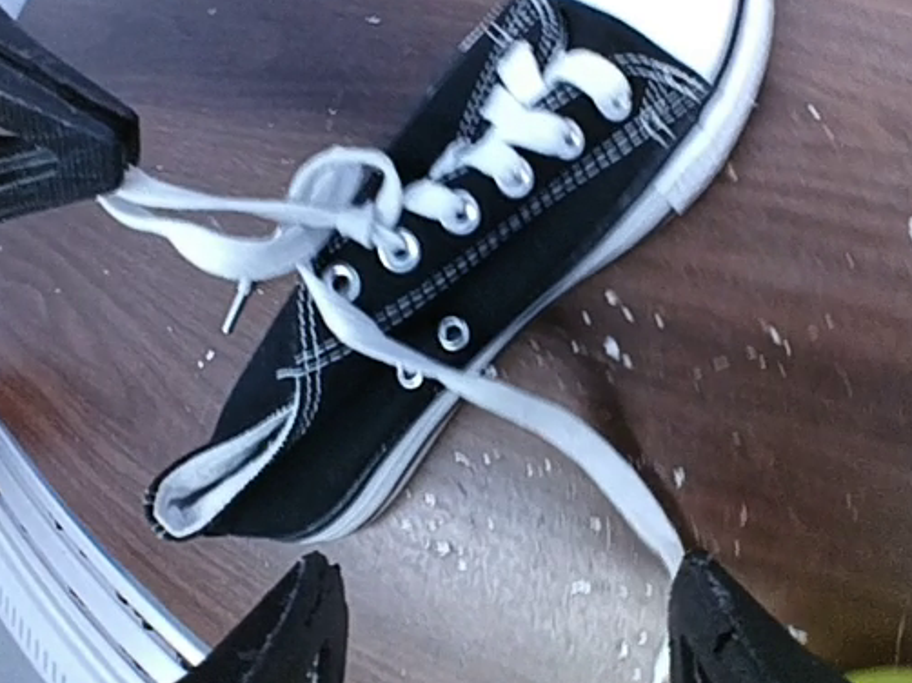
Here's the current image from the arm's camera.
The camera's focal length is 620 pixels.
Q1. what is distance of the sneaker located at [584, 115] to the camera
(in inches)
A1. 6.0

Q2. pointing at the sneaker: required horizontal and vertical move
(in inches)
A2. 0.8 to the right, 2.3 up

